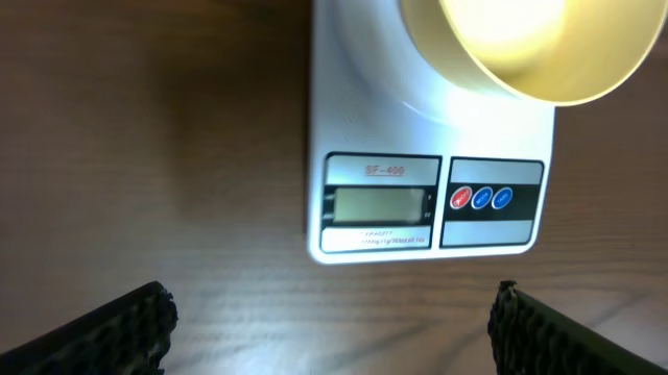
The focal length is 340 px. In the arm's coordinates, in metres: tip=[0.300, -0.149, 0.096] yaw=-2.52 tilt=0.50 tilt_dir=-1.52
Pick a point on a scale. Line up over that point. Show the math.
Scale: pixel (430, 151)
Where the gripper would land: (283, 240)
Offset right in the image ≈ 0.078 m
Offset up in the image ≈ 0.050 m
Image right, in the arm's axes = (cos(yaw), sin(yaw)) = (cos(-2.52), sin(-2.52)) = (-0.813, -0.582)
Image up, in the arm's axes = (-sin(yaw), cos(yaw)) = (0.582, -0.813)
Move = offset right × image right + offset up × image up = 0.078 × (-0.813, -0.582) + 0.050 × (0.582, -0.813) = (-0.034, -0.086) m
Target = tip + move = (0.300, -0.149) + (-0.034, -0.086) = (0.266, -0.235) m
Distance to move = √((-0.034)² + (-0.086)²) = 0.092 m
Lined up to begin with (within 0.02 m)? 0.092 ≥ 0.02, so no
